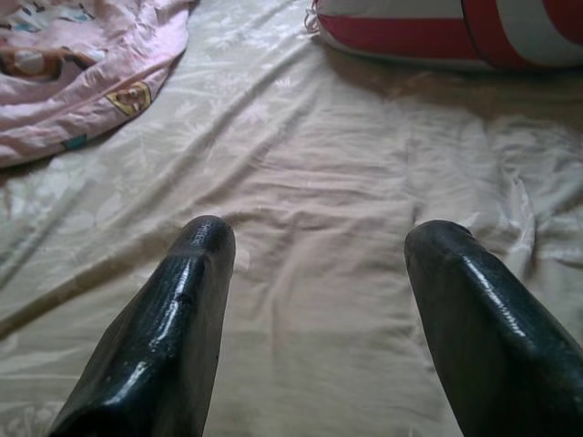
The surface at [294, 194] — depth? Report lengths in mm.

Looks like 463 mm.

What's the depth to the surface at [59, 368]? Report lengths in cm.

I'd estimate 31.7 cm.

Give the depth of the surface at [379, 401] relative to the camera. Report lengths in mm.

That's 297 mm.

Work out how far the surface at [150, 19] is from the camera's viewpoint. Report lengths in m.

0.719 m.

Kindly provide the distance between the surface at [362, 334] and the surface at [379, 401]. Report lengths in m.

They're about 0.058 m apart.

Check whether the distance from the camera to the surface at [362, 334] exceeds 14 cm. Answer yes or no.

yes

